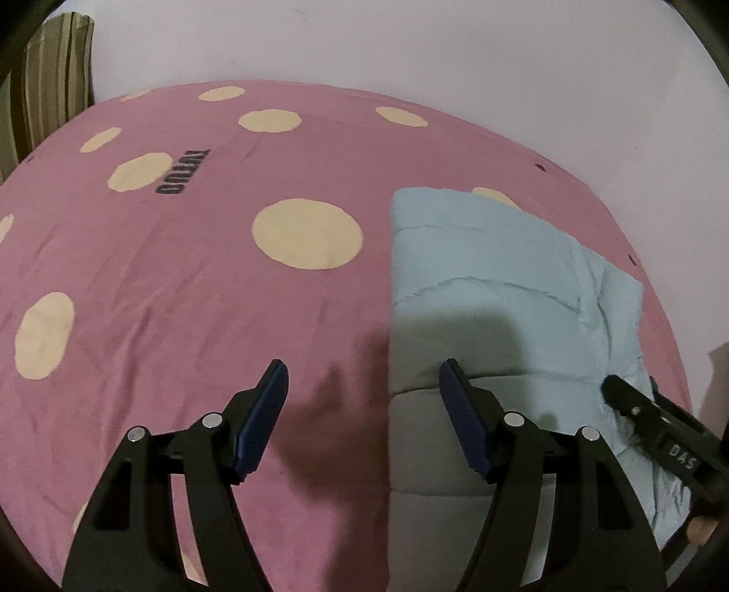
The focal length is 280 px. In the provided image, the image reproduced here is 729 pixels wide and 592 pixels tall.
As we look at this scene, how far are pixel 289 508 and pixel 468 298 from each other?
0.524ft

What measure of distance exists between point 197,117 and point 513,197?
0.587m

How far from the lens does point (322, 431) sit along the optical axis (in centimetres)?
16.5

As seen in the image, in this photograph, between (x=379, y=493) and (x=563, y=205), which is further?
(x=563, y=205)

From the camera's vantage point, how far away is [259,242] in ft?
0.788

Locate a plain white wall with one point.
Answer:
(410, 46)

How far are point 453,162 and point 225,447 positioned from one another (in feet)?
1.597

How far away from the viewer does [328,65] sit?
50.9cm

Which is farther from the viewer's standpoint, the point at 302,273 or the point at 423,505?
the point at 302,273

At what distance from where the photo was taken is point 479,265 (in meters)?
0.153

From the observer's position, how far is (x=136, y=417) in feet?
0.431

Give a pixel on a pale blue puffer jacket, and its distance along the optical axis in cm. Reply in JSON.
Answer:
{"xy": [492, 273], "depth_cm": 15.1}

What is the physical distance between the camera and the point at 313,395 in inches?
6.99

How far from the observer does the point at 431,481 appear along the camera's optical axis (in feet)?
0.318

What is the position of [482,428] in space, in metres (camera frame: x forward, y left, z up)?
(0.071, -0.035, -0.038)

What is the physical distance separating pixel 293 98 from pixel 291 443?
600mm

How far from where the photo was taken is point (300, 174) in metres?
0.311

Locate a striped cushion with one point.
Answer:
[49,82]

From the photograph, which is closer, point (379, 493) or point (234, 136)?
point (379, 493)

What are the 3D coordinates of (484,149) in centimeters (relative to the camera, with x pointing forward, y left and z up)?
(50.4, -25.7, 32.1)
